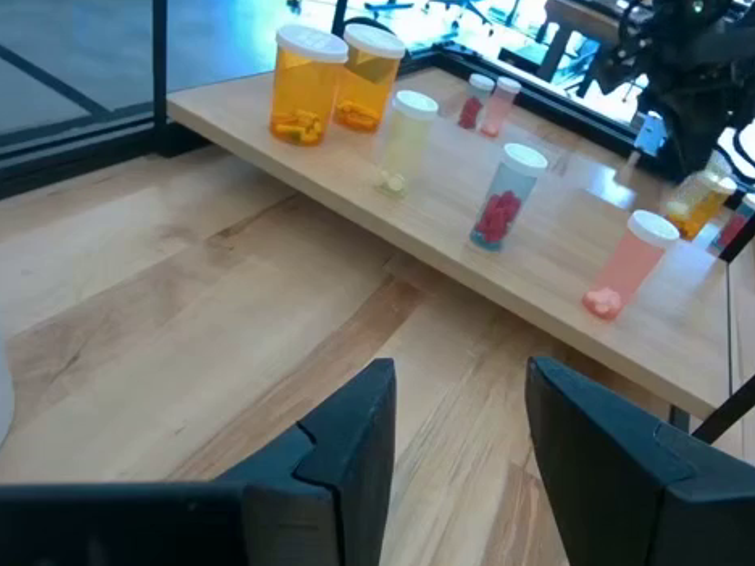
Prompt: Picture a shutter sliding down over the image from the top. Which gets covered first: the white cap at (305, 41) or the pink bottle at (650, 236)?
Response: the white cap

Prompt: Which word wrongly describes where the pink bottle at (650, 236) is relative to the white cap at (305, 41), right or left?
Response: left

Prompt: Suppose I rotate this shot 90° counterclockwise to make it portrait. Will the pink bottle at (650, 236) sit higher or lower in the frame than the yellowish bottle at (413, 115)?
Response: higher

Prompt: Zoomed in at the bottom of this image and scrolling up, which of the white cap at (305, 41) or the pink bottle at (650, 236) comes into view first?
Response: the pink bottle

